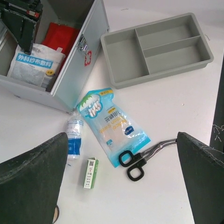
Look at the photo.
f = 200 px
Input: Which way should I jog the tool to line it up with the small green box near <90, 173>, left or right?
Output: left
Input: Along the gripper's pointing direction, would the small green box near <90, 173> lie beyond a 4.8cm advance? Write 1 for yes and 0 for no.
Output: 1
